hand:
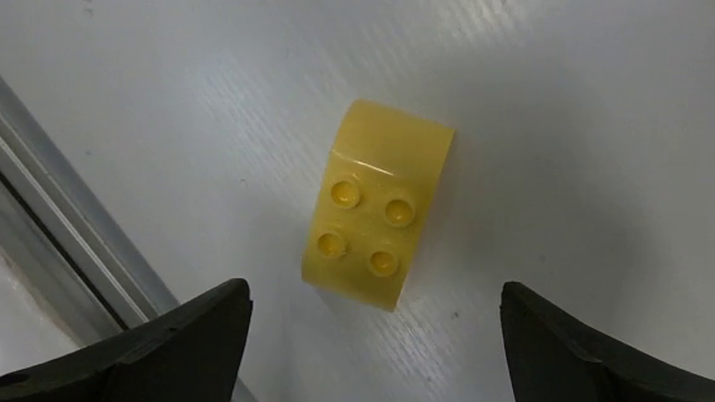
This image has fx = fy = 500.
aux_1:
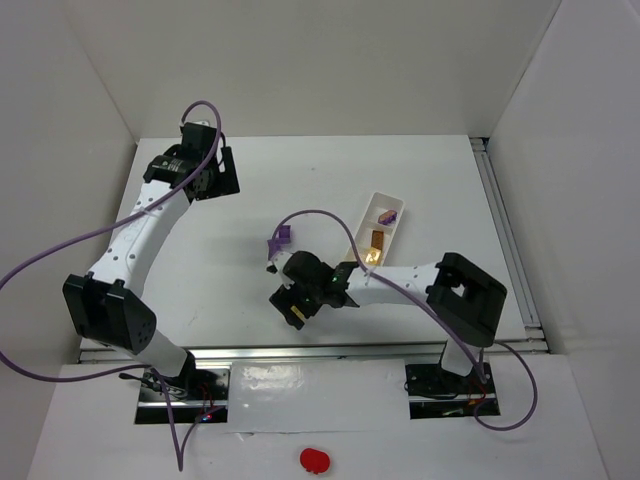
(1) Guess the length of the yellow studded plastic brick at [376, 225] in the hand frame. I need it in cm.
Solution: about 5.7 cm
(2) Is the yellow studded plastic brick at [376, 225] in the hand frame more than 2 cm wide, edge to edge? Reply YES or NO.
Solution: YES
